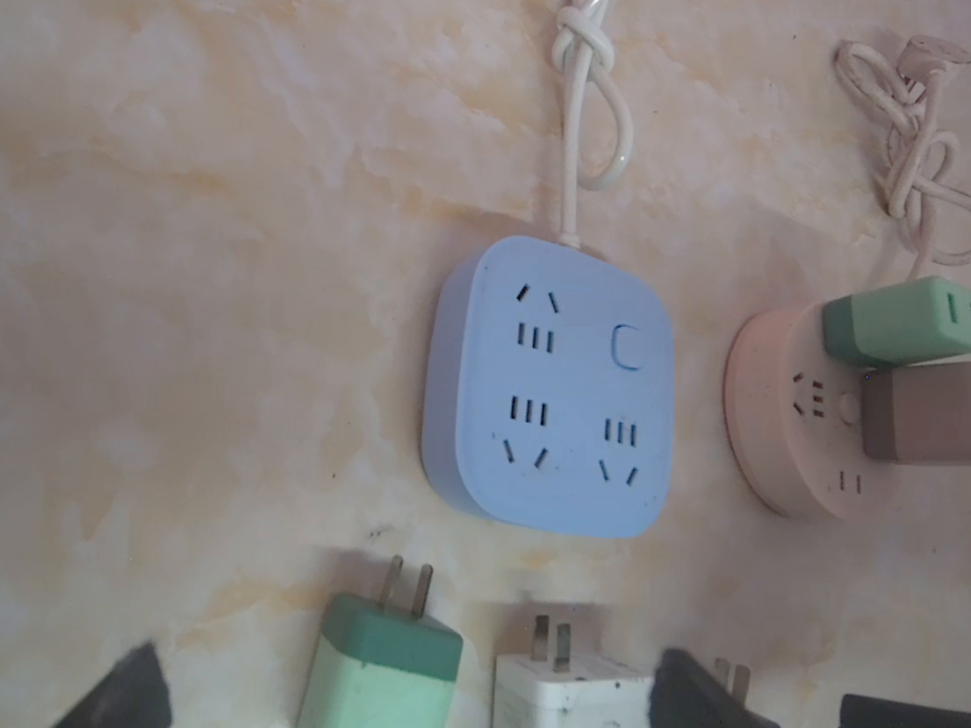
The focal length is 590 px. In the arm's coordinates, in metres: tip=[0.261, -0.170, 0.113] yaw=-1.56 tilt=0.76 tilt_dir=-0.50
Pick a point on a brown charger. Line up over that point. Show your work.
Brown charger: at (932, 415)
Spot straight below the gripper: (255, 576)
Gap right in the image ≈ 0.282 m
Gap up in the image ≈ 0.050 m
Image right, in the arm's axes = (cos(yaw), sin(yaw)) = (cos(-1.56), sin(-1.56)) = (0.011, -1.000)
Image up, in the arm's axes = (-sin(yaw), cos(yaw)) = (1.000, 0.011)
Move = gap right * image right + gap up * image up = 0.282 * (0.011, -1.000) + 0.050 * (1.000, 0.011) = (0.053, -0.281) m
New position = tip + move = (0.261, -0.170) + (0.053, -0.281) = (0.314, -0.451) m
Length of the move = sqrt(0.053^2 + (-0.281)^2) = 0.286 m
Lined up already (within 0.02 m)? 0.286 >= 0.02, so no
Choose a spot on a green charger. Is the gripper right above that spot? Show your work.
Green charger: at (375, 715)
Spot straight below the gripper: (255, 576)
Gap right in the image ≈ 0.031 m
Gap up in the image ≈ -0.035 m
Image right, in the arm's axes = (cos(yaw), sin(yaw)) = (cos(-1.56), sin(-1.56)) = (0.011, -1.000)
Image up, in the arm's axes = (-sin(yaw), cos(yaw)) = (1.000, 0.011)
Move = gap right * image right + gap up * image up = 0.031 * (0.011, -1.000) + (-0.035) * (1.000, 0.011) = (-0.035, -0.031) m
New position = tip + move = (0.261, -0.170) + (-0.035, -0.031) = (0.226, -0.201) m
Length of the move = sqrt((-0.035)^2 + (-0.031)^2) = 0.047 m
Lined up (within 0.02 m)? 0.047 >= 0.02, so no
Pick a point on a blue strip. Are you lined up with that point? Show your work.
Blue strip: at (549, 386)
Spot straight below the gripper: (255, 576)
Gap right in the image ≈ 0.095 m
Gap up in the image ≈ 0.058 m
Image right, in the arm's axes = (cos(yaw), sin(yaw)) = (cos(-1.56), sin(-1.56)) = (0.011, -1.000)
Image up, in the arm's axes = (-sin(yaw), cos(yaw)) = (1.000, 0.011)
Move = gap right * image right + gap up * image up = 0.095 * (0.011, -1.000) + 0.058 * (1.000, 0.011) = (0.059, -0.094) m
New position = tip + move = (0.261, -0.170) + (0.059, -0.094) = (0.320, -0.264) m
Length of the move = sqrt(0.059^2 + (-0.094)^2) = 0.111 m
Lined up (within 0.02 m)? 0.111 >= 0.02, so no
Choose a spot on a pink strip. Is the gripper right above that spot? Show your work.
Pink strip: at (777, 450)
Spot straight below the gripper: (255, 576)
Gap right in the image ≈ 0.227 m
Gap up in the image ≈ 0.037 m
Image right, in the arm's axes = (cos(yaw), sin(yaw)) = (cos(-1.56), sin(-1.56)) = (0.011, -1.000)
Image up, in the arm's axes = (-sin(yaw), cos(yaw)) = (1.000, 0.011)
Move = gap right * image right + gap up * image up = 0.227 * (0.011, -1.000) + 0.037 * (1.000, 0.011) = (0.039, -0.227) m
New position = tip + move = (0.261, -0.170) + (0.039, -0.227) = (0.300, -0.397) m
Length of the move = sqrt(0.039^2 + (-0.227)^2) = 0.230 m
Lined up (within 0.02 m)? 0.230 >= 0.02, so no
